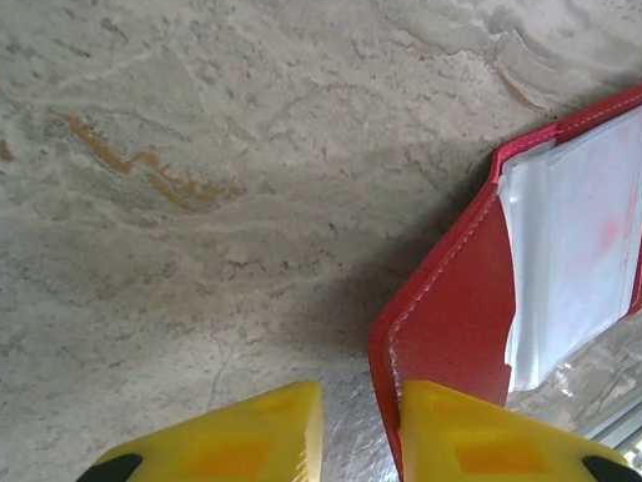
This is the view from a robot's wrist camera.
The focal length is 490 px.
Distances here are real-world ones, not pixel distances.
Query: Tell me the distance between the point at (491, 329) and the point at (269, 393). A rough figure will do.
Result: 9 cm
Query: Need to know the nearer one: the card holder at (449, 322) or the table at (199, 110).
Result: The table
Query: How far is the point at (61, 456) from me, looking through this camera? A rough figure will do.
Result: 10 cm
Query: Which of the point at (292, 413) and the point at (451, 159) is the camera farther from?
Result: The point at (451, 159)
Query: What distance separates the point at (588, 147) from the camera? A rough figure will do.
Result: 15 cm
